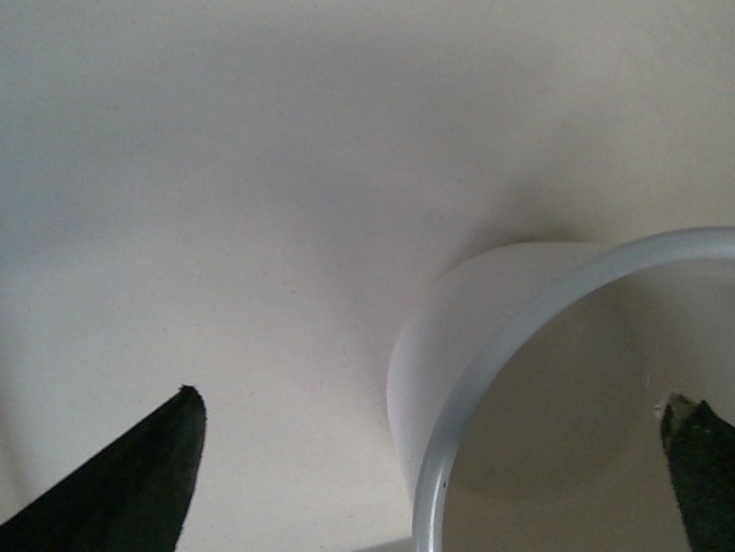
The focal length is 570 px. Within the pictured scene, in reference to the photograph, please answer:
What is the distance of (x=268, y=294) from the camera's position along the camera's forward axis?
6.39 inches

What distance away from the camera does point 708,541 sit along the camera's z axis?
3.40 inches

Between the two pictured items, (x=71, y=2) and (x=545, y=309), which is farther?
(x=71, y=2)

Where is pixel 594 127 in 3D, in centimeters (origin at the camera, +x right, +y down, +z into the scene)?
(6.7, -4.4, 16.5)

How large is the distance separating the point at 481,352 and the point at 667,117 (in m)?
0.12

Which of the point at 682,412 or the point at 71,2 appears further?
the point at 71,2

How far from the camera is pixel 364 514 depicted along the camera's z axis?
0.548 ft

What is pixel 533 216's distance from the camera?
165 millimetres

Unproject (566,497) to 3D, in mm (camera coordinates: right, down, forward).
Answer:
(60, 67, 167)

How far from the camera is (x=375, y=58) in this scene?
0.527 feet

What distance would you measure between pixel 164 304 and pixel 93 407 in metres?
0.04

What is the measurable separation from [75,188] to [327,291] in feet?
0.25

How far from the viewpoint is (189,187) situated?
160 millimetres

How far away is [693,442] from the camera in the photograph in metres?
0.09

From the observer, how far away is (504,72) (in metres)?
0.16

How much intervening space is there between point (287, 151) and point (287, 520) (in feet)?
0.35

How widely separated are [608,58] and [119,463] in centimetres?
16.3

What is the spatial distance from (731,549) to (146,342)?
0.472ft

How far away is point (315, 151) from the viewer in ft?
0.53

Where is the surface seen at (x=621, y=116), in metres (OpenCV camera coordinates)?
(0.075, -0.047, 0.165)
